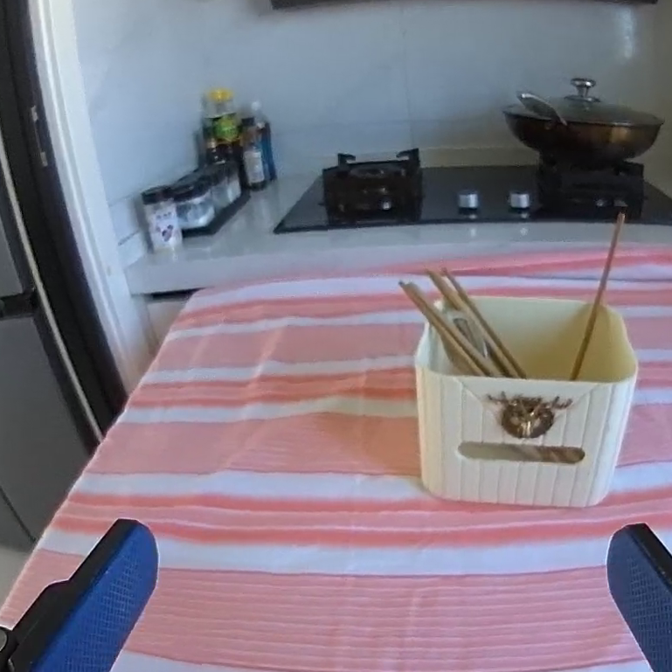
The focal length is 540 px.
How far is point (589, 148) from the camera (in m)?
0.840
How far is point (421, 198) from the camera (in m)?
0.966
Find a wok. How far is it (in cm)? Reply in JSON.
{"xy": [580, 128], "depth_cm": 80.2}
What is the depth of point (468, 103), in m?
1.158
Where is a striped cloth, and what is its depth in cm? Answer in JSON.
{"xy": [356, 668], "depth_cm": 31.1}
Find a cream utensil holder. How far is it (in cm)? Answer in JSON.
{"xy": [541, 439], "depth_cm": 37.5}
